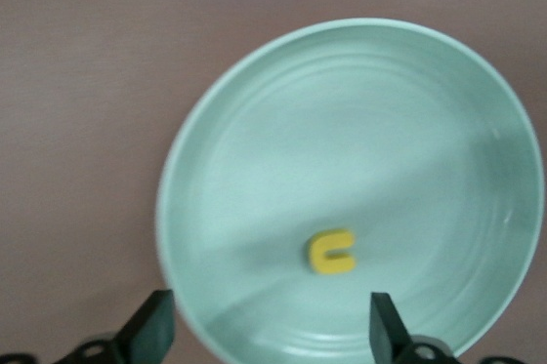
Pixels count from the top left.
> how far forward must the claw go to be level with the green plate at (375,118)
1.8 in
> The green plate at (375,118) is the target. How far do I shift sideways and vertically to align?
right 2.0 in, up 3.2 in
